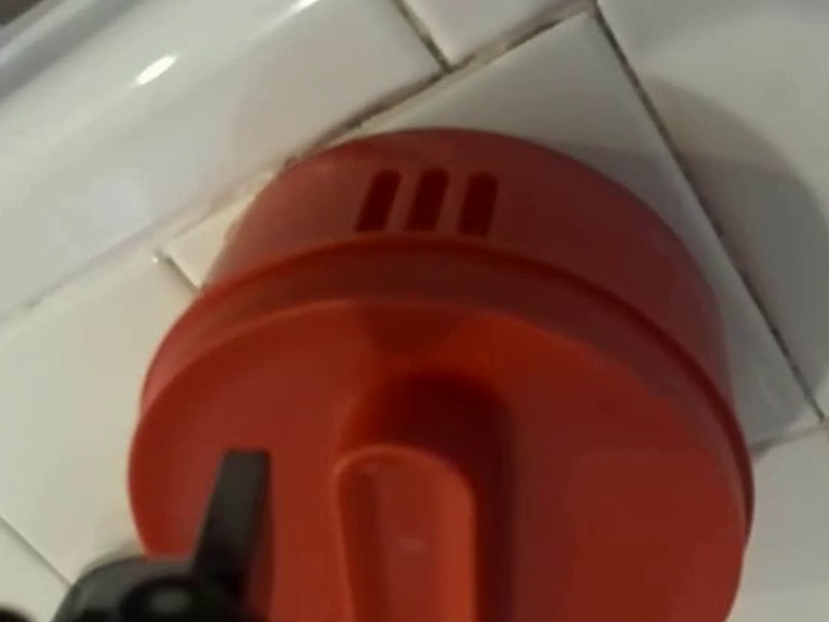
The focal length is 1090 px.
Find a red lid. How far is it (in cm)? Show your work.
Position in the image: (442, 337)
Edge pixels: (206, 290), (742, 549)
Apparent size = sqrt((742 - 206)^2 + (549 - 290)^2) = 595 px
Physical size: about 10.8 cm
Depth = focal length * physical size / apparent size = 1090 * 10.8 / 595 = 19.8 cm
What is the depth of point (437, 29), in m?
0.210
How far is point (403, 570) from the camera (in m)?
0.195
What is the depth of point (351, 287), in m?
0.186
